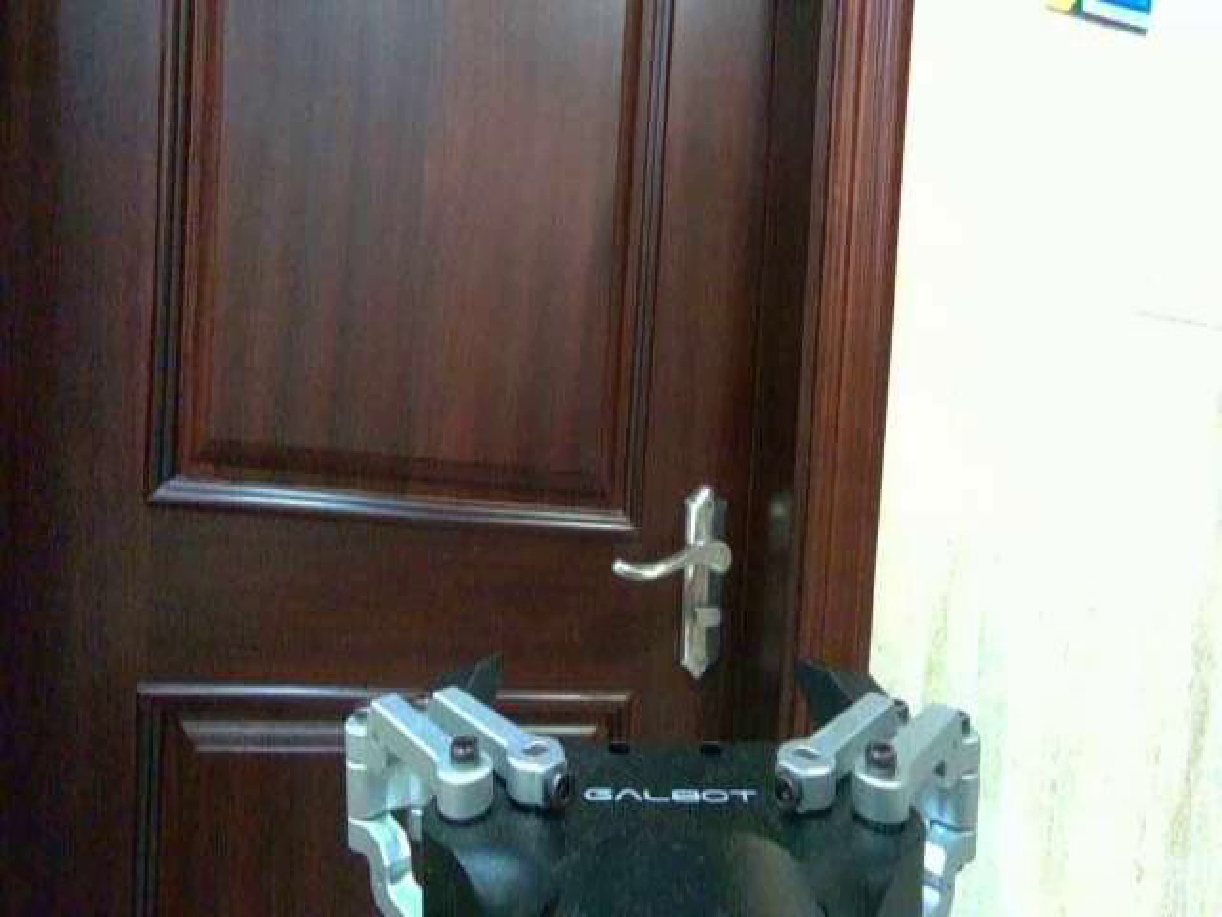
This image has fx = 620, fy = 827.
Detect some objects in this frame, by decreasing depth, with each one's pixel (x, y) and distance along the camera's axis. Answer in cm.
- silver door handle: [705, 560]; 59.9 cm
- brown wooden door: [352, 350]; 57.1 cm

